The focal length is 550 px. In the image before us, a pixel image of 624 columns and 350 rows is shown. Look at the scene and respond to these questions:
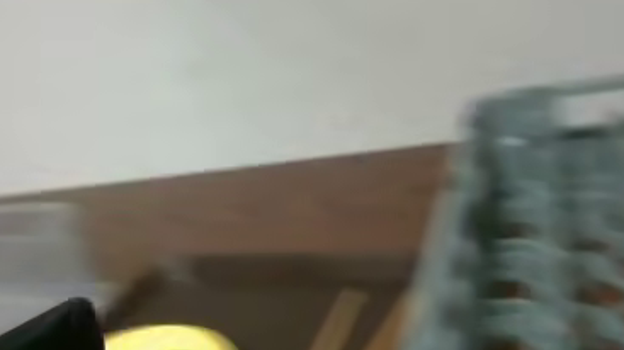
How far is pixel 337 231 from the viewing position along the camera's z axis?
0.518 metres

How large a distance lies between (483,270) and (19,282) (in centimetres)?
44.9

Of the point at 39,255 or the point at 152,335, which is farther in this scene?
the point at 39,255

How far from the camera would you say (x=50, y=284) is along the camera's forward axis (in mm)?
541

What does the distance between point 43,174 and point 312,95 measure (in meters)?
0.460

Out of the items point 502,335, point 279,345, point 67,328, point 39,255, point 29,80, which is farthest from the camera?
point 29,80

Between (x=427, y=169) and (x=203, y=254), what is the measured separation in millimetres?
242

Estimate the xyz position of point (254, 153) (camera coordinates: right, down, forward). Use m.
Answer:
(-0.071, -0.028, 0.709)

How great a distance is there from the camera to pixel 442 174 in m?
0.554

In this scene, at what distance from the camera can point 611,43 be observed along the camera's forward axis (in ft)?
1.652

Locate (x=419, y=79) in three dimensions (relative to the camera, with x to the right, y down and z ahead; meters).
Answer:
(0.117, -0.105, 0.588)

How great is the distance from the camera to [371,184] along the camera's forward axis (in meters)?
0.581

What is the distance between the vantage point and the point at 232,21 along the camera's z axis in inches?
24.82

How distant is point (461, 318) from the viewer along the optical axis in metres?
0.287

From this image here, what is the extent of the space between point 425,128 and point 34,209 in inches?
15.44

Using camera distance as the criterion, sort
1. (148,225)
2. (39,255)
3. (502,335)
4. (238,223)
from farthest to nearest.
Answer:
(148,225) > (238,223) > (39,255) > (502,335)

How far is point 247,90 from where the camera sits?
66.8 centimetres

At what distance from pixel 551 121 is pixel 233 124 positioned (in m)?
0.395

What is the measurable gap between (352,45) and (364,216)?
0.636 ft

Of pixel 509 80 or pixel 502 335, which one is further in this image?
pixel 509 80

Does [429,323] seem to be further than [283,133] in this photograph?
No

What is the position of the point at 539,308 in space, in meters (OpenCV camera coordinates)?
(0.143, 0.084, 0.339)

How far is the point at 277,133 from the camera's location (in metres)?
0.682
